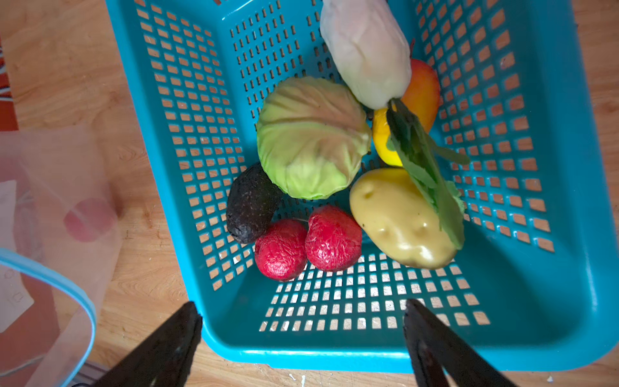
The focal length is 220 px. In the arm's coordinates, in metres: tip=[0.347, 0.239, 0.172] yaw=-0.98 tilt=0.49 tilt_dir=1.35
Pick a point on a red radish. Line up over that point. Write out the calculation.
Red radish: pixel (334, 234)
Spot straight below the gripper: (340, 234)
Gap right in the image ≈ -0.006 m
Gap up in the image ≈ -0.001 m
Image right, in the arm's axes = (cos(yaw), sin(yaw)) = (cos(-0.98), sin(-0.98)) = (0.557, -0.830)
Image up, in the arm's axes = (-sin(yaw), cos(yaw)) = (0.830, 0.557)
Move = gap right · image right + gap up · image up = -0.006 · (0.557, -0.830) + (-0.001) · (0.830, 0.557) = (-0.004, 0.004) m
New position = tip + move = (0.347, 0.239) + (-0.004, 0.004) = (0.343, 0.243) m
Distance to move = √((-0.004)² + 0.004²) = 0.006 m
Already lined up (within 0.02 m)? 0.006 < 0.02, so yes
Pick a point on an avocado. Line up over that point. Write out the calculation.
Avocado: pixel (254, 198)
Spot straight below the gripper: (340, 234)
Gap right in the image ≈ -0.080 m
Gap up in the image ≈ 0.027 m
Image right, in the arm's axes = (cos(yaw), sin(yaw)) = (cos(-0.98), sin(-0.98)) = (0.557, -0.830)
Image up, in the arm's axes = (-sin(yaw), cos(yaw)) = (0.830, 0.557)
Move = gap right · image right + gap up · image up = -0.080 · (0.557, -0.830) + 0.027 · (0.830, 0.557) = (-0.022, 0.081) m
New position = tip + move = (0.347, 0.239) + (-0.022, 0.081) = (0.325, 0.320) m
Distance to move = √((-0.022)² + 0.081²) = 0.084 m
Already lined up (within 0.02 m)? 0.084 ≥ 0.02, so no
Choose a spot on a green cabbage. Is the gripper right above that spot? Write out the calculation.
Green cabbage: pixel (314, 134)
Spot straight below the gripper: (340, 234)
Gap right in the image ≈ -0.014 m
Gap up in the image ≈ 0.077 m
Image right, in the arm's axes = (cos(yaw), sin(yaw)) = (cos(-0.98), sin(-0.98)) = (0.557, -0.830)
Image up, in the arm's axes = (-sin(yaw), cos(yaw)) = (0.830, 0.557)
Move = gap right · image right + gap up · image up = -0.014 · (0.557, -0.830) + 0.077 · (0.830, 0.557) = (0.056, 0.055) m
New position = tip + move = (0.347, 0.239) + (0.056, 0.055) = (0.403, 0.294) m
Distance to move = √(0.056² + 0.055²) = 0.078 m
Lined up (within 0.02 m)? 0.078 ≥ 0.02, so no
